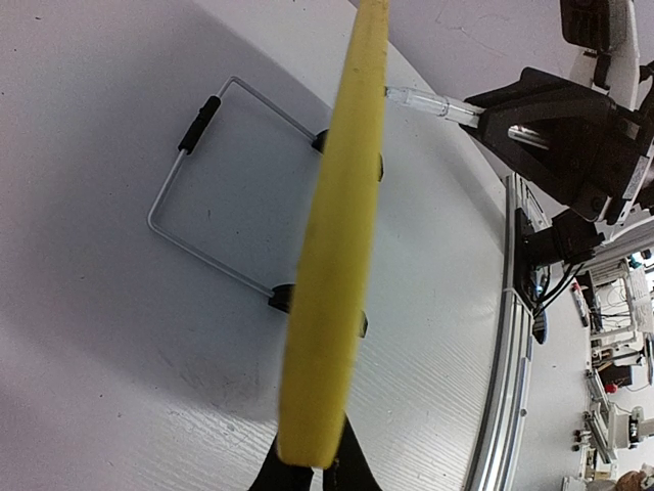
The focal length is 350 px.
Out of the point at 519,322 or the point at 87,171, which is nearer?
the point at 87,171

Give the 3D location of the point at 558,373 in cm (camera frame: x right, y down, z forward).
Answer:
(46.9, 26.3, 53.4)

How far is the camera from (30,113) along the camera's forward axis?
0.166m

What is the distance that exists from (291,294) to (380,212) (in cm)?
15.3

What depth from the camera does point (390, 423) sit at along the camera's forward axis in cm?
26.4

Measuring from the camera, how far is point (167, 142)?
226 mm

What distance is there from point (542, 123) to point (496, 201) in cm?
46.5

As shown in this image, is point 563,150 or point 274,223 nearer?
point 563,150

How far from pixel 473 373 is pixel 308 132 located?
12.76 inches

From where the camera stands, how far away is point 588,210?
0.155m

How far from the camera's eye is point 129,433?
0.152 metres

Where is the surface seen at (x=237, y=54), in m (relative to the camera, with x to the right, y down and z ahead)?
(-0.078, -0.178, 0.298)

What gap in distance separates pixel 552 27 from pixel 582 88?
473 mm

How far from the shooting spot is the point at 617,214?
14.5cm

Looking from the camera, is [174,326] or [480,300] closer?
[174,326]

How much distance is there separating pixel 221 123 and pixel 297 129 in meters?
0.078

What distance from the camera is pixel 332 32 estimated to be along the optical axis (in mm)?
425

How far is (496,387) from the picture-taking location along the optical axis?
376 mm

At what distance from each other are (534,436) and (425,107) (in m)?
0.544

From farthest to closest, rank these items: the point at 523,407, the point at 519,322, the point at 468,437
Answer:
the point at 519,322 > the point at 523,407 > the point at 468,437

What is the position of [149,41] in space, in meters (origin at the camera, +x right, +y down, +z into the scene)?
(-0.144, -0.169, 0.241)

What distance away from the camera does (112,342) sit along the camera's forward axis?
16.5 centimetres

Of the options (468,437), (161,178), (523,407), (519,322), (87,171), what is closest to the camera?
(87,171)
